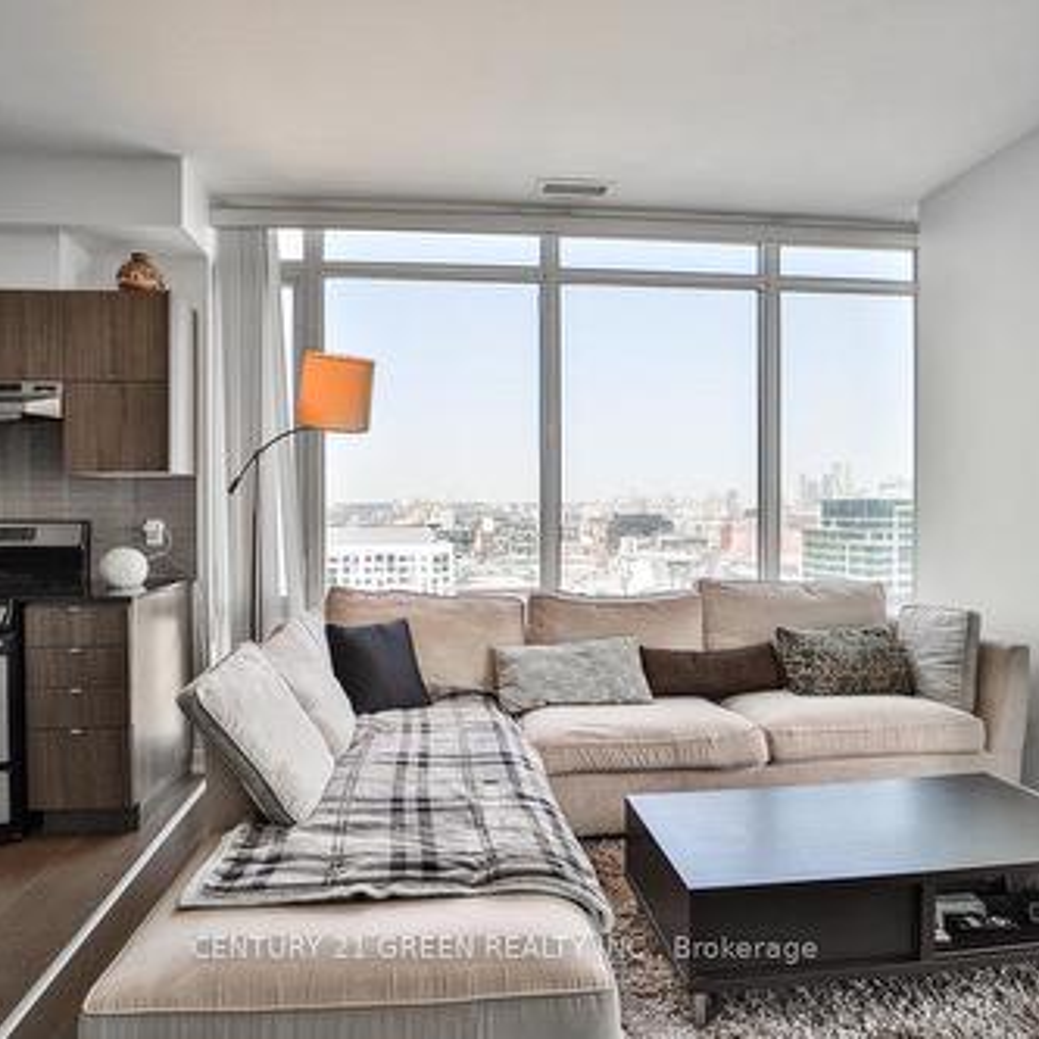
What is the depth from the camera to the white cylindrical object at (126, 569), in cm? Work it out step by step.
Edges: (97, 569), (150, 569)
Physical size across the view ≈ 21.9 cm
Apparent size = 150 - 97 = 53 px
Focal length ≈ 820 px
Distance from the camera = focal length * physical size / apparent size = 820 * 21.9 / 53 = 338.8 cm
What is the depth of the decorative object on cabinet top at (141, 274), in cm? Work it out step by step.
Edges: (115, 278), (164, 278)
Physical size across the view ≈ 21.1 cm
Apparent size = 164 - 115 = 49 px
Distance from the camera = focal length * physical size / apparent size = 820 * 21.1 / 49 = 353.1 cm
